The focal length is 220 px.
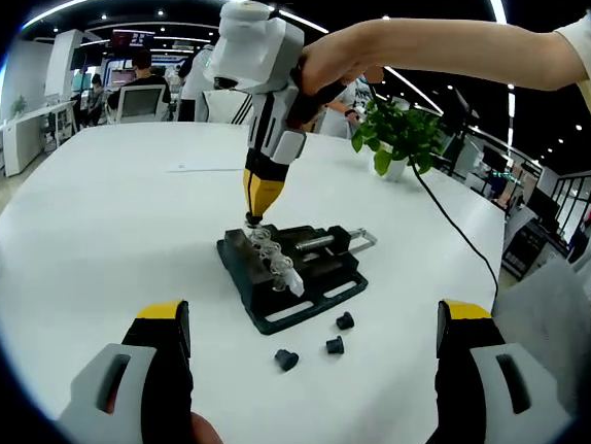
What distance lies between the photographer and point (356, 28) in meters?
0.118

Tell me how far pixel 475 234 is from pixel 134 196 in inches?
35.26

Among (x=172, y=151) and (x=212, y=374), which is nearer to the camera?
(x=212, y=374)

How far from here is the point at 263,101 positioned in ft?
0.614

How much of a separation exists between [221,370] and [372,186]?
621mm

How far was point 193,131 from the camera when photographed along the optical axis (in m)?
0.755

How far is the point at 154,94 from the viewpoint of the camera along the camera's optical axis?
1.320m

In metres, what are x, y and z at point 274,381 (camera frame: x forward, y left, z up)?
(0.145, 0.020, -0.133)

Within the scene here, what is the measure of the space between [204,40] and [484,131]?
25.483 ft

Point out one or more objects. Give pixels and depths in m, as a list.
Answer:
- potted plant (400, 137): 0.641 m
- stoppers (287, 360): 0.155 m

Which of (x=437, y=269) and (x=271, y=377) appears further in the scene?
(x=437, y=269)

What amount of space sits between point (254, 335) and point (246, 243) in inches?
3.70

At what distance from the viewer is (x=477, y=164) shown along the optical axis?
374.5 cm

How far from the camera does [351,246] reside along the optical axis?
1.108 ft

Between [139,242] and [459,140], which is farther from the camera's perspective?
[459,140]

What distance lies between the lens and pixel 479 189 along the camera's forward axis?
3698 millimetres

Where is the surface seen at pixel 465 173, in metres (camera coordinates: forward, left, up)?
(3.979, -4.087, 1.123)

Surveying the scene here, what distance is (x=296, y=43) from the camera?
0.418ft
